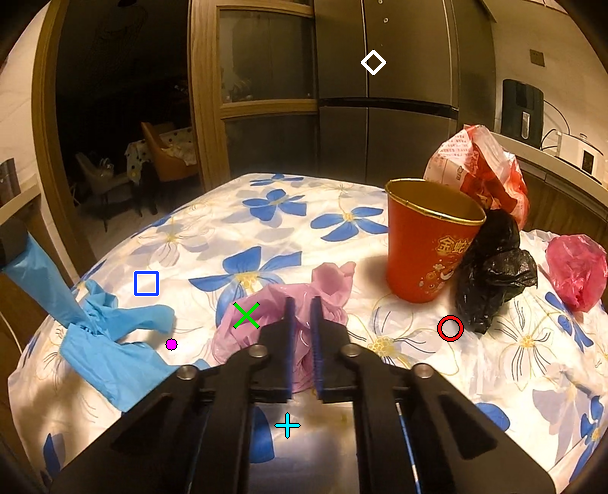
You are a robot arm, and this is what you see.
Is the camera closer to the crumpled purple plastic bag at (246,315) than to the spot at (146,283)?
Yes.
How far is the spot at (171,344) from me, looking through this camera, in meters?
0.134
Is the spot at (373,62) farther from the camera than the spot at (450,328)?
Yes.
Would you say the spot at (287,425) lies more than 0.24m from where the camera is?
No.
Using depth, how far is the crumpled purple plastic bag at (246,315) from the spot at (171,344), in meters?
0.065
